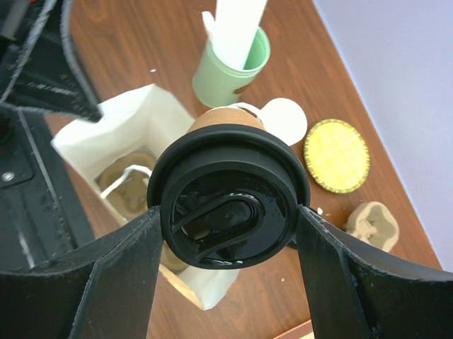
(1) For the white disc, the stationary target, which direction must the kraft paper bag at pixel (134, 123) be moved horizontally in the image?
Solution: Right.
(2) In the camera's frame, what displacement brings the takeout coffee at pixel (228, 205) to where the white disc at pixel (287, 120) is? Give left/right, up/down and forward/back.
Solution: Right: 0.103 meters, up: 0.114 meters, forward: 0.372 meters.
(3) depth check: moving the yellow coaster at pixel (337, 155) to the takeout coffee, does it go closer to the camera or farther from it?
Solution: Closer.
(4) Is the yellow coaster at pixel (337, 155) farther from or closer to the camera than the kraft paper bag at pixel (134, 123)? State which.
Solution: Farther.
